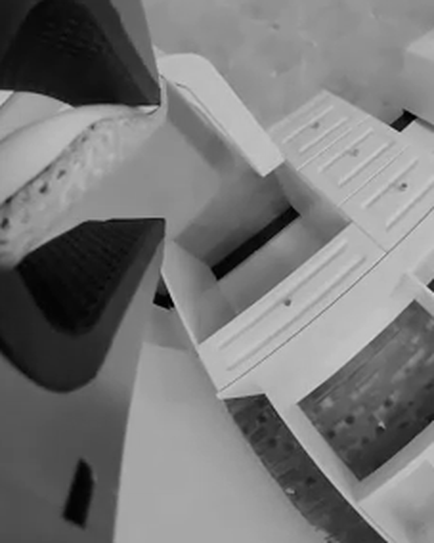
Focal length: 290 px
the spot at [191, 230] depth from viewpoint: 1389 millimeters
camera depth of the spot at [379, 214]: 750 millimeters
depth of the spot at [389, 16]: 777 millimeters
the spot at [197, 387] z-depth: 1414 millimeters
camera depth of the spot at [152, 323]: 1434 millimeters
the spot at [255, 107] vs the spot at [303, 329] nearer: the spot at [303, 329]
